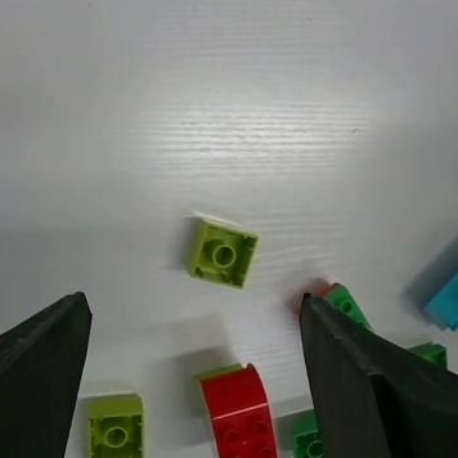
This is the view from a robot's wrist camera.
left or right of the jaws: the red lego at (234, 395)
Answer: right
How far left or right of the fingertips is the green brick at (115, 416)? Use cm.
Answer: 5.0 centimetres to the left
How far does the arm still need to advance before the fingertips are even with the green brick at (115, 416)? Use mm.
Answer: 26 millimetres
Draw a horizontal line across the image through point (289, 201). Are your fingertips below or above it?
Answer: below
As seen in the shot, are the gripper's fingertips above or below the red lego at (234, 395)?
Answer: above
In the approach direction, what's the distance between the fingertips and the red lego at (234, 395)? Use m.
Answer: 0.028 metres
